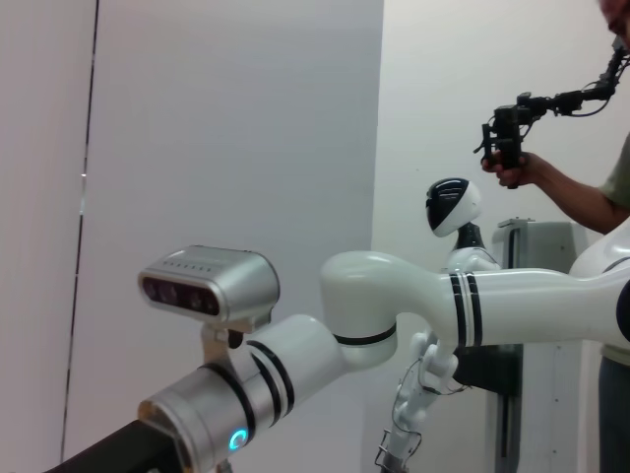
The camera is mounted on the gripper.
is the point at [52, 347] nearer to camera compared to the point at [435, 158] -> yes
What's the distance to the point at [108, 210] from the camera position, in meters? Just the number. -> 0.84
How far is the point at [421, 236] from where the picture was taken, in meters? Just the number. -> 2.53
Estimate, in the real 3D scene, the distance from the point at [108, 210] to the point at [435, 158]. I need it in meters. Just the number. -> 1.91
